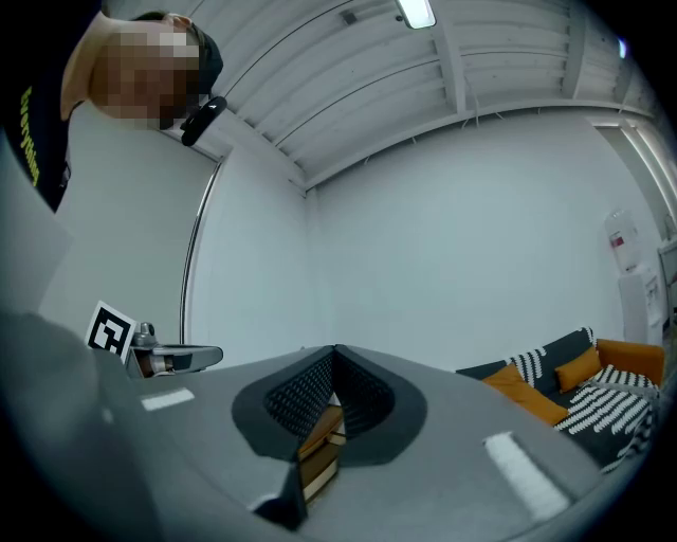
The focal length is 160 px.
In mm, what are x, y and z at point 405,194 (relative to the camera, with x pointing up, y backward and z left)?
(654, -1291, -588)

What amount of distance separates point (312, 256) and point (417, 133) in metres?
1.638

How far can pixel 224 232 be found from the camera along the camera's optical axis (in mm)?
912

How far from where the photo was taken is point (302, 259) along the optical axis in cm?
150.9

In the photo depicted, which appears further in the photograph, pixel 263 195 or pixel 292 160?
pixel 292 160

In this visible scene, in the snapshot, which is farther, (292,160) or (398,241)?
(292,160)

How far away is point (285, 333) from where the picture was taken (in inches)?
43.64

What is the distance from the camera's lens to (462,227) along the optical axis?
1006 mm

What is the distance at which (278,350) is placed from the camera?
39.87 inches

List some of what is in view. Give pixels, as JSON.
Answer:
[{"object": "sofa", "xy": [592, 408]}]

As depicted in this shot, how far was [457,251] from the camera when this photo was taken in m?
1.002

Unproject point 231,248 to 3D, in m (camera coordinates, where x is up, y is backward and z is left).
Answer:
(0.129, -0.930, 0.711)

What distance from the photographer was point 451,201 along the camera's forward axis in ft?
3.530

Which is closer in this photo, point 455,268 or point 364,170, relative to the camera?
point 455,268

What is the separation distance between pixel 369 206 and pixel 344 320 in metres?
1.069

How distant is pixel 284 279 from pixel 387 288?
0.830 meters

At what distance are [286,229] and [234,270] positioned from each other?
2.162ft

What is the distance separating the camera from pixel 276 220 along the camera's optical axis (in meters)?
1.342
